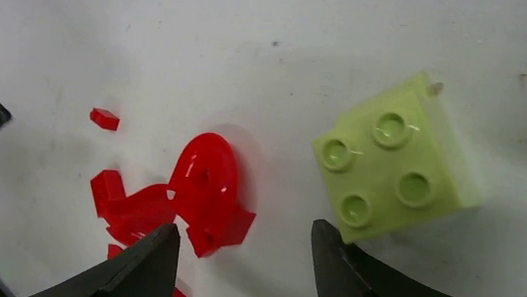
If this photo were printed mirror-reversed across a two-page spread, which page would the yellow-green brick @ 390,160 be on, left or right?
left
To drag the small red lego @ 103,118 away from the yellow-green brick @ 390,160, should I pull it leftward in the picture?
yes
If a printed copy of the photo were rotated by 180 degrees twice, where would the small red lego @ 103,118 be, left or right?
left
